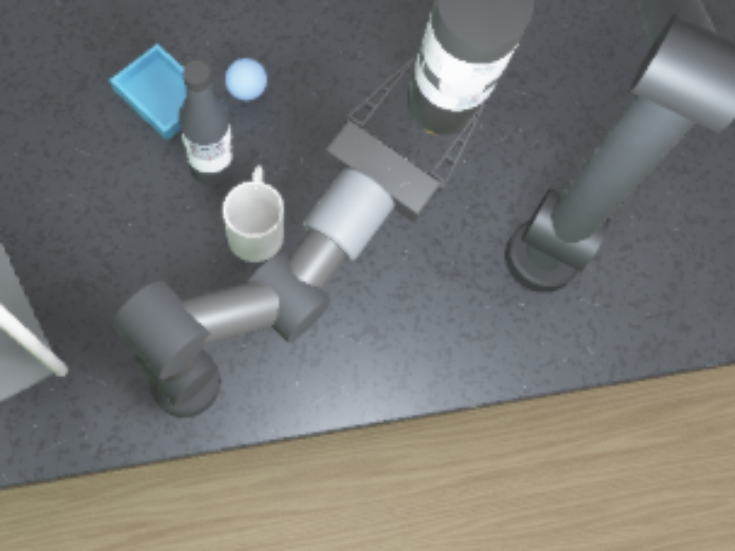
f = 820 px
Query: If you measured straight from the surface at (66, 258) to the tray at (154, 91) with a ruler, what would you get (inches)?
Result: 10.4 inches
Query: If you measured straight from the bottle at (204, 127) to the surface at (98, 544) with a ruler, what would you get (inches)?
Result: 46.6 inches
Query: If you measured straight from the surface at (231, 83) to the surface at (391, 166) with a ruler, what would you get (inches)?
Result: 13.8 inches
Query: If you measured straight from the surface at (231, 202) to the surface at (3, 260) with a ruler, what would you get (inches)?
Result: 11.8 inches
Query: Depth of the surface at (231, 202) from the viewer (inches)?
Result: 39.7 inches
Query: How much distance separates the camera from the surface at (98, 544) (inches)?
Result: 70.2 inches
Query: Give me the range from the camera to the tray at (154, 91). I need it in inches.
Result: 44.0 inches
